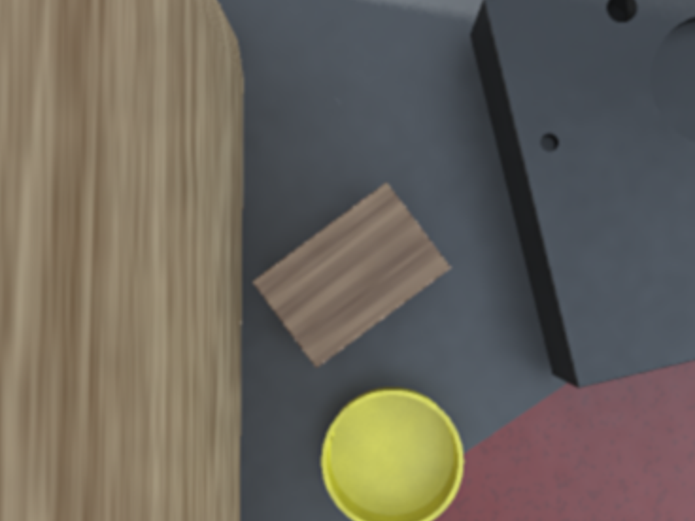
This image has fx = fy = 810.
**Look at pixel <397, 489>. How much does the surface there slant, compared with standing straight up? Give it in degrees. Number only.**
90

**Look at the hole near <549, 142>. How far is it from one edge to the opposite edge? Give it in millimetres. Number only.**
8

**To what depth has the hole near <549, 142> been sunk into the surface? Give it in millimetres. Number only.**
8

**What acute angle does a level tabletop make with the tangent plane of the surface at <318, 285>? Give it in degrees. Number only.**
0

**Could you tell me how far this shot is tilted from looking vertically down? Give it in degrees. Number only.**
3

